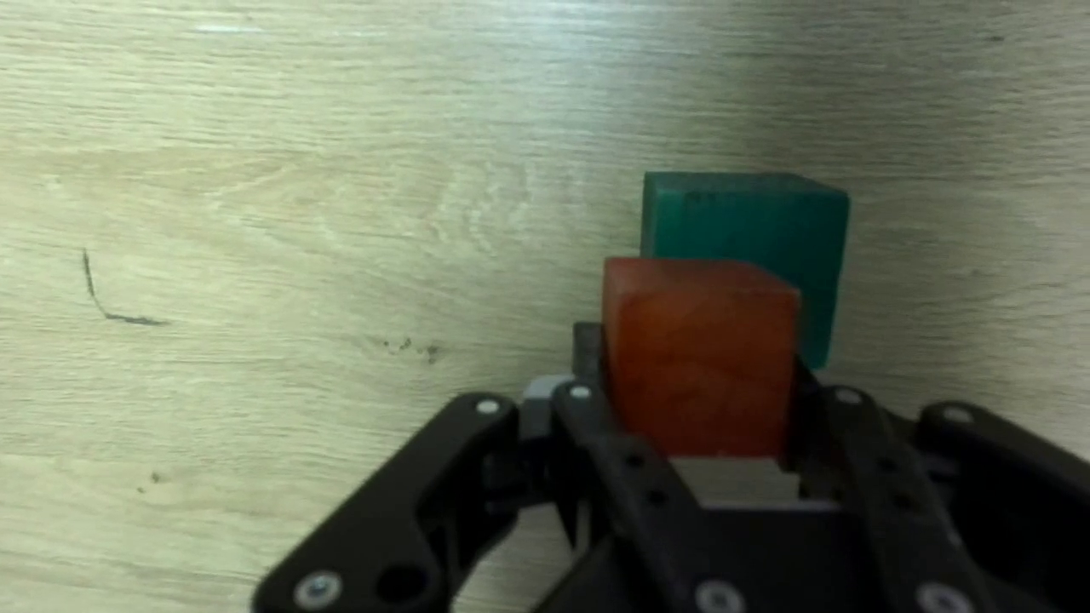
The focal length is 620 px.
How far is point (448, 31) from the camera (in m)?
0.203
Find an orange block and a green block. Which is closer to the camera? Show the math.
Orange block: at (698, 313), depth: about 13.4 cm
Green block: at (766, 220), depth: about 16.0 cm
Comparison: 13.4 < 16.0
Closer to the camera: orange block
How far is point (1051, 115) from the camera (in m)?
0.196
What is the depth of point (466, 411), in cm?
11.7
